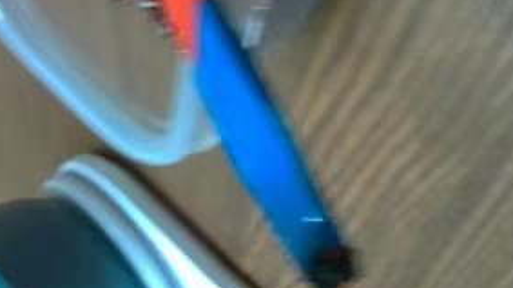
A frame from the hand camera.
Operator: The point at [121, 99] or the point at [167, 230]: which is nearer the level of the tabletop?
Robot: point at [167, 230]
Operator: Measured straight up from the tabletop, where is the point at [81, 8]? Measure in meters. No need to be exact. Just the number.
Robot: 0.05
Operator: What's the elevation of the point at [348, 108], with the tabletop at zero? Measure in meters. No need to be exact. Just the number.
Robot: 0.00
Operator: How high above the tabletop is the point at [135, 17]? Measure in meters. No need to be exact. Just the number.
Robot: 0.04
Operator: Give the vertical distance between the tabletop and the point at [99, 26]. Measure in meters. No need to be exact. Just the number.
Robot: 0.05
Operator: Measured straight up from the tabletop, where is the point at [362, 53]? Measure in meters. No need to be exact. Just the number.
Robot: 0.00
